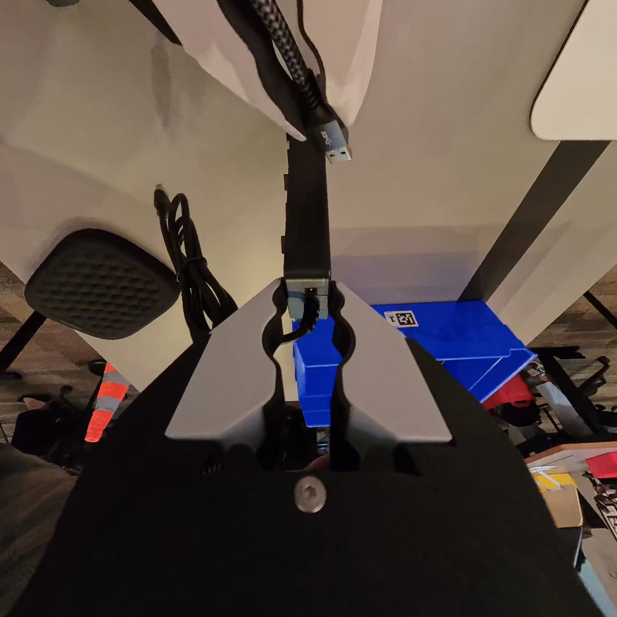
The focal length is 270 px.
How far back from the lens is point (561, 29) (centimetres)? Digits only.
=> 18.8
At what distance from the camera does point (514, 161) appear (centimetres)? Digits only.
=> 25.2
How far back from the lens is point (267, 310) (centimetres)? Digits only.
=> 10.7
